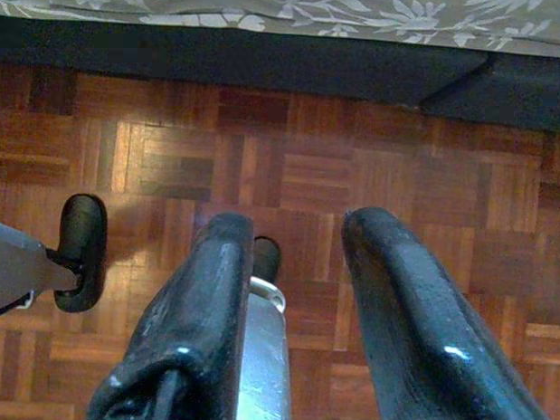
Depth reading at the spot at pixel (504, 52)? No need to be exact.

18 inches

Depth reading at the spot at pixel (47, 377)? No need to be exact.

26 inches

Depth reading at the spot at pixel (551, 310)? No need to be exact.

29 inches

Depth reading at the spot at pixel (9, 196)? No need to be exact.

25 inches

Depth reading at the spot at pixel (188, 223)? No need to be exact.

27 inches

